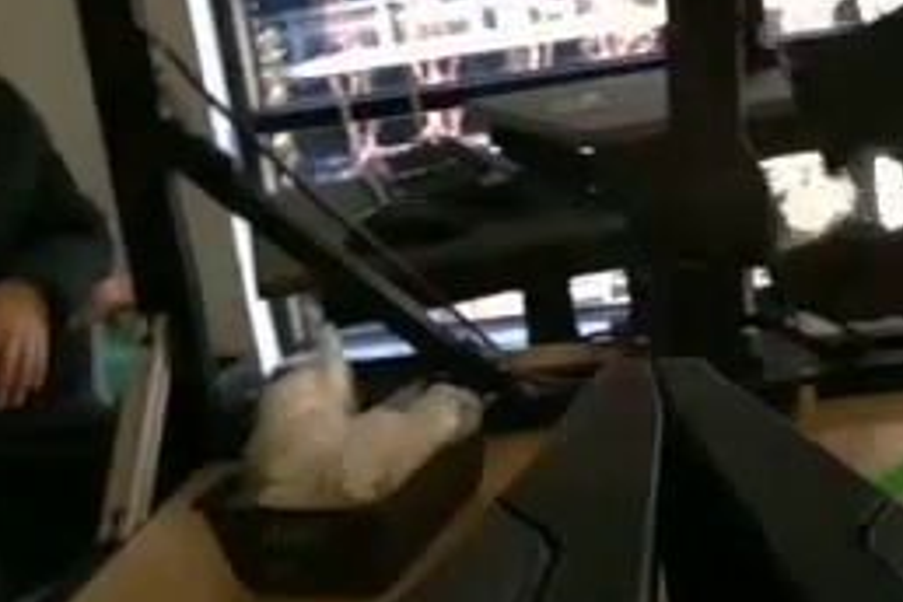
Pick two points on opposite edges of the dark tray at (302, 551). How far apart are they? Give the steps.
True span ≈ 12.4 cm
Edge pixels: (222, 547), (457, 509)
Span in pixels = √((457 - 222)² + (547 - 509)²) = 238 px
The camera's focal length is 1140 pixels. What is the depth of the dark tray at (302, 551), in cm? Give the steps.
Distance = focal length · true span / span in pixels = 1140 · 12.4 / 238 = 59.4 cm
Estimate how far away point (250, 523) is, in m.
0.57
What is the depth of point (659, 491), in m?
0.08
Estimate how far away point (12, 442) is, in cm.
82.5
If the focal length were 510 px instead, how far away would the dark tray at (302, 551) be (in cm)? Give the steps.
Distance = focal length · true span / span in pixels = 510 · 12.4 / 238 = 26.6 cm
